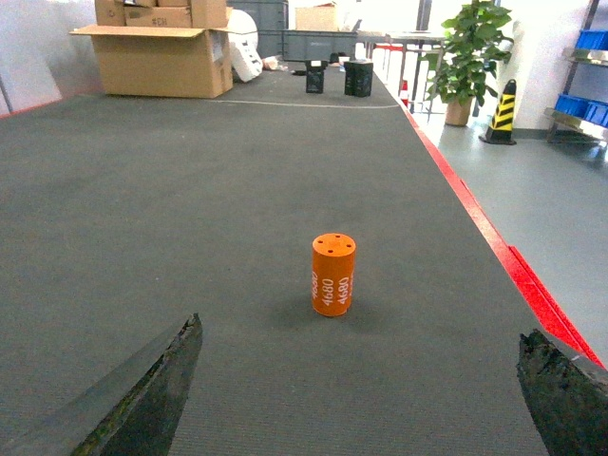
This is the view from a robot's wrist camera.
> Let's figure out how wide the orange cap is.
4.3 centimetres
